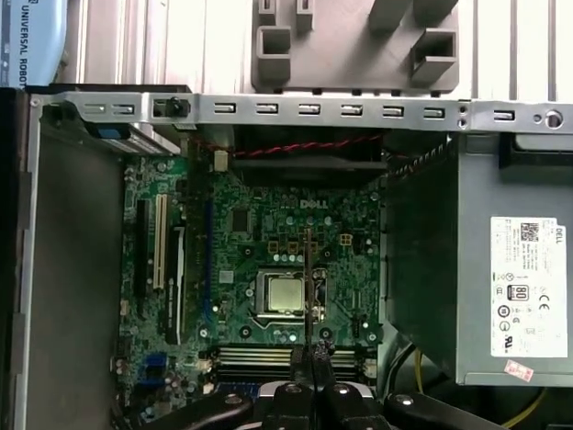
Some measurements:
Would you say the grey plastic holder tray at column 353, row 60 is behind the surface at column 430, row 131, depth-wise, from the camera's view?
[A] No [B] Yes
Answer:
B
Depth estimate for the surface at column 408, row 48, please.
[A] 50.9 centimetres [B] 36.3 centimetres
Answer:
B
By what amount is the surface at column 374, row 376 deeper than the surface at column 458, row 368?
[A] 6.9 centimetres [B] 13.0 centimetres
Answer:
B
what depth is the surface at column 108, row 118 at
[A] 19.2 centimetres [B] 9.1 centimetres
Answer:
A
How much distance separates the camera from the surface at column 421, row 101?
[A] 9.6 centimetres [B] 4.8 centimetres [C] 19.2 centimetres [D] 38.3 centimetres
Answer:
C
